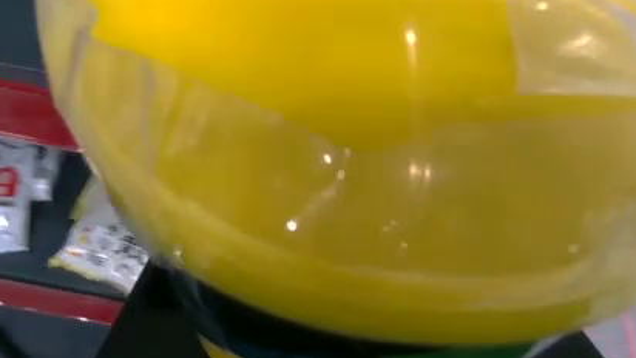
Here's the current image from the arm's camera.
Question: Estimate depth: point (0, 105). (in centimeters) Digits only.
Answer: 30.2

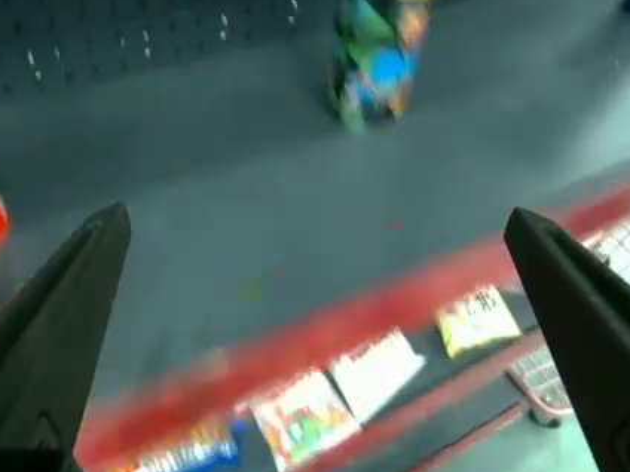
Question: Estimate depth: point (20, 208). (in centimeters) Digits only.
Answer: 32.0

